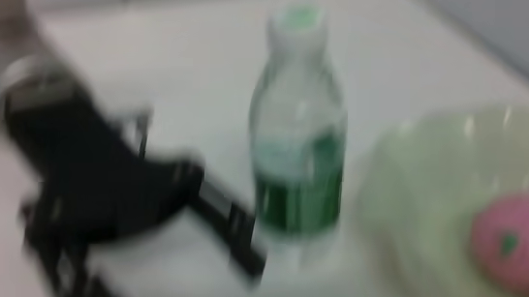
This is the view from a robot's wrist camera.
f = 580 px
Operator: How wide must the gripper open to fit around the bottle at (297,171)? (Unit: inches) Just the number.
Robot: 2.3
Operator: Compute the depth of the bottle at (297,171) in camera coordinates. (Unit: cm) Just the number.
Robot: 34.3
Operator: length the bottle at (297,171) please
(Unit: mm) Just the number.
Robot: 141
